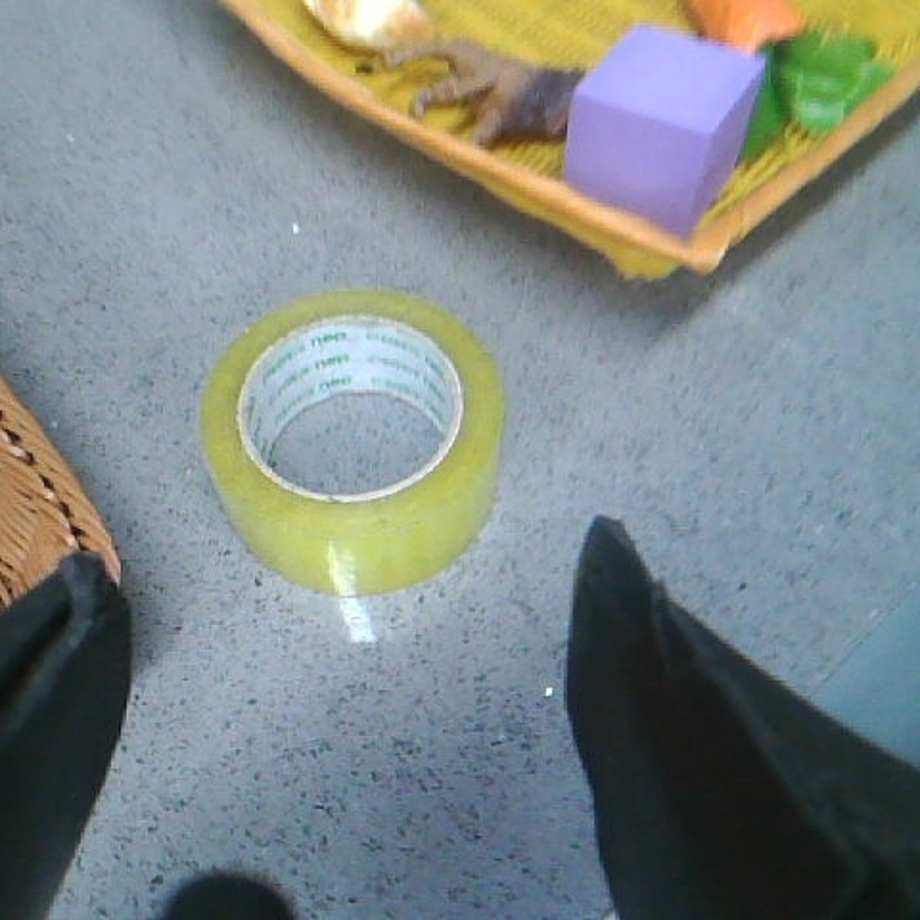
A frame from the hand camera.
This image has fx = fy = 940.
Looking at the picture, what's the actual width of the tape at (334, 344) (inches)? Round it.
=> About 4 inches.
